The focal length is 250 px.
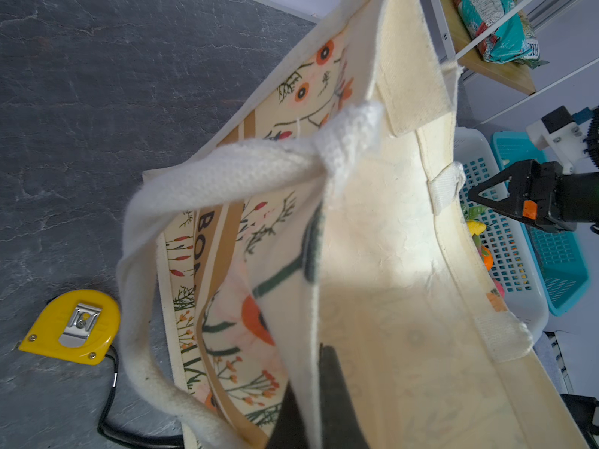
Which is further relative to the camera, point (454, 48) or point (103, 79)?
point (454, 48)

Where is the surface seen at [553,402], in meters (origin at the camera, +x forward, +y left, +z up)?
(0.198, -0.208, -0.137)

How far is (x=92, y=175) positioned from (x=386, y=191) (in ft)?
1.01

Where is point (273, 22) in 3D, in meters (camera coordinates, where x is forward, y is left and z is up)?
(0.436, 0.044, 0.329)

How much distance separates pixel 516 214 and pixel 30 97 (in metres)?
0.56

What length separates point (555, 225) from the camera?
0.30 meters

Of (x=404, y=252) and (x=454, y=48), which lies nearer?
(x=404, y=252)

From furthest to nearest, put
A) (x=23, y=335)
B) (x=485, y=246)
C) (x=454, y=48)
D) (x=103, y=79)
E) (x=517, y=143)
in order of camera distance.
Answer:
1. (x=517, y=143)
2. (x=485, y=246)
3. (x=454, y=48)
4. (x=103, y=79)
5. (x=23, y=335)

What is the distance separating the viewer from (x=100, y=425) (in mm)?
237

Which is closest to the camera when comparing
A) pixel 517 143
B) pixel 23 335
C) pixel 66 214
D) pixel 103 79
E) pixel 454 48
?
pixel 23 335

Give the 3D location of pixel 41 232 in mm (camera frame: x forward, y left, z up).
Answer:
(250, 245, -7)

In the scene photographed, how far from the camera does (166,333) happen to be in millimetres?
272

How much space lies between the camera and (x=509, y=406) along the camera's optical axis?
0.677 ft

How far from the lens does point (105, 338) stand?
23.7 cm

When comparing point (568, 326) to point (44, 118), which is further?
point (568, 326)

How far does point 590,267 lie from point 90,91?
3.244 ft

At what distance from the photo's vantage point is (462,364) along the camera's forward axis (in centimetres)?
22.8

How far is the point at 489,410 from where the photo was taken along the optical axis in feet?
0.67

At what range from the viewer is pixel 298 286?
73mm

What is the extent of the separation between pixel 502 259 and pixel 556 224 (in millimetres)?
190

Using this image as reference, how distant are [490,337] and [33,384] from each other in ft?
1.36

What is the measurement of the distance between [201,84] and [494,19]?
44.8cm

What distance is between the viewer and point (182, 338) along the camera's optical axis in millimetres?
276
